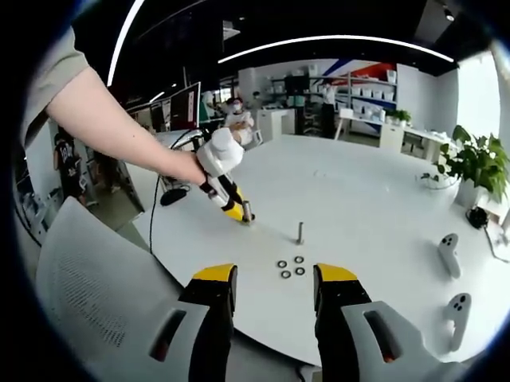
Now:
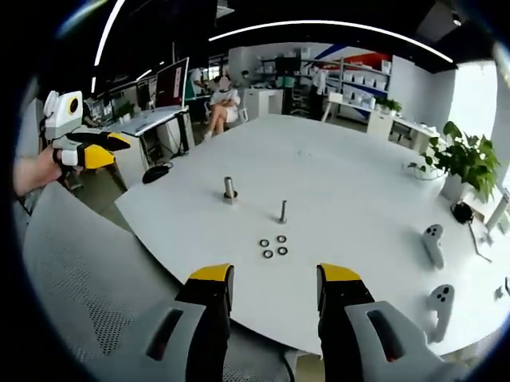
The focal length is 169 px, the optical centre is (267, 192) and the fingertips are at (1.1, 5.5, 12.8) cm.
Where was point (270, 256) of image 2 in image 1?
[288, 277]
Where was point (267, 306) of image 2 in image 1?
[283, 324]
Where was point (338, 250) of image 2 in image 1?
[354, 266]
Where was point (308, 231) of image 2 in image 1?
[325, 251]
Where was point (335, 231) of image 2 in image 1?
[351, 249]
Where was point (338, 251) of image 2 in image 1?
[354, 268]
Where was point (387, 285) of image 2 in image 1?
[402, 299]
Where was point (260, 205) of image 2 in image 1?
[277, 227]
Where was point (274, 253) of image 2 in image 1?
[292, 273]
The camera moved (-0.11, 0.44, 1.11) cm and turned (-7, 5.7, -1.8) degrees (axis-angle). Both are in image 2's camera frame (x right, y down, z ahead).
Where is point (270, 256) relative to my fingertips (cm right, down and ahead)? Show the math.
In image 1: (288, 277)
Lens distortion: small
Corrected for the turn = (288, 277) rotated by (7, -5.7, 1.8) degrees = (268, 252)
Shift in y = 252 - 256 = -4 px, too small to triangulate
Depth ≈ 28.5 cm
Right of the camera ≈ 0.5 cm
Down from the camera ≈ 11.6 cm
From the fingertips = (right, down, depth) - fingertips = (0.5, 11.6, 28.5) - (1.1, 5.5, 12.8) = (-0.6, 6.1, 15.7) cm
Between the fingers? no
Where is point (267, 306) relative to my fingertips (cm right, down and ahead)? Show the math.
In image 1: (283, 324)
Lens distortion: too large to triangulate
Depth ≈ 21.4 cm
Right of the camera ≈ -0.1 cm
Down from the camera ≈ 17.5 cm
From the fingertips = (right, down, depth) - fingertips = (-0.1, 17.5, 21.4) - (1.1, 5.5, 12.8) = (-1.2, 12.0, 8.6) cm
Between the fingers? no
